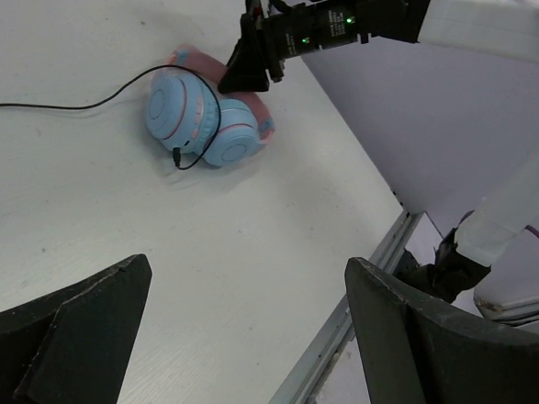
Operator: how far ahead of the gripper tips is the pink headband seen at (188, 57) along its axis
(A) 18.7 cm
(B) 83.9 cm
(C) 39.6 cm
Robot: C
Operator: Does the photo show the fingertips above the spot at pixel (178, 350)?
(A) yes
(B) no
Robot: A
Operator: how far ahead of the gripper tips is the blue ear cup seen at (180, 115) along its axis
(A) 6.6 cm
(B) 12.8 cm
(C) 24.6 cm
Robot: C
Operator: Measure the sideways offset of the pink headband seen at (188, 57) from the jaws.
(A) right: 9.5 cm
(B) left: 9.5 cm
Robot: B
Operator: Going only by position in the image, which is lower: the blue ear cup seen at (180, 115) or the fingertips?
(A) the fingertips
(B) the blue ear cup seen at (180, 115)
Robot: A
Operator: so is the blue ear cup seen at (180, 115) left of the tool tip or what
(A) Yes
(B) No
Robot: A
